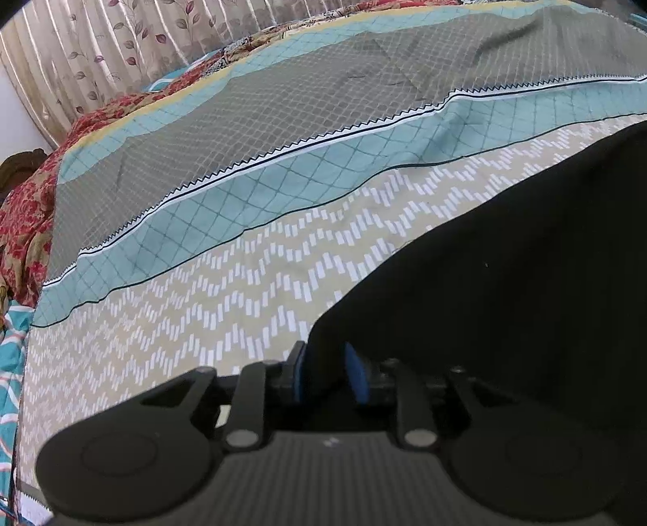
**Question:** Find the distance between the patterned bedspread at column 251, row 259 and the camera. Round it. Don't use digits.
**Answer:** Twenty-five centimetres

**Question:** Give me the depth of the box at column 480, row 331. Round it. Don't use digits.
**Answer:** Not in frame

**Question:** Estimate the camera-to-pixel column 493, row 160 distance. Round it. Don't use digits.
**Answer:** Twenty-three centimetres

